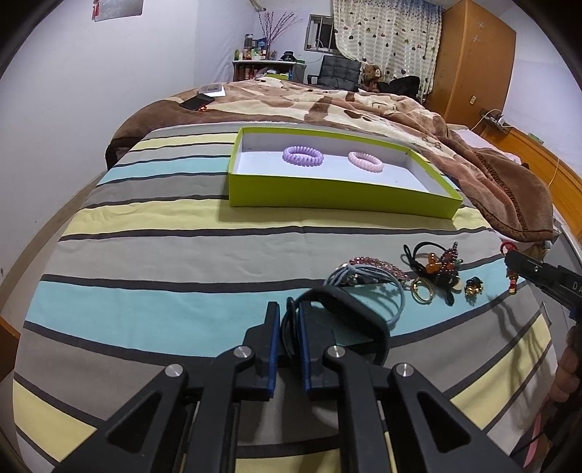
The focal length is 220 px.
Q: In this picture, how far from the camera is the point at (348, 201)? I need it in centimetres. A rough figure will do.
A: 21 centimetres
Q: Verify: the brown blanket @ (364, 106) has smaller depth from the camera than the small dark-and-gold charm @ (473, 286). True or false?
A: false
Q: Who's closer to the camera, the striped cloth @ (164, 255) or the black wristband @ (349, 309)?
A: the black wristband
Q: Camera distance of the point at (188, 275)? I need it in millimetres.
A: 145 millimetres
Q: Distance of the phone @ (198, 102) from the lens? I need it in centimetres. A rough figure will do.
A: 68 centimetres
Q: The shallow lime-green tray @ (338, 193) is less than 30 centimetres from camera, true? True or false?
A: true
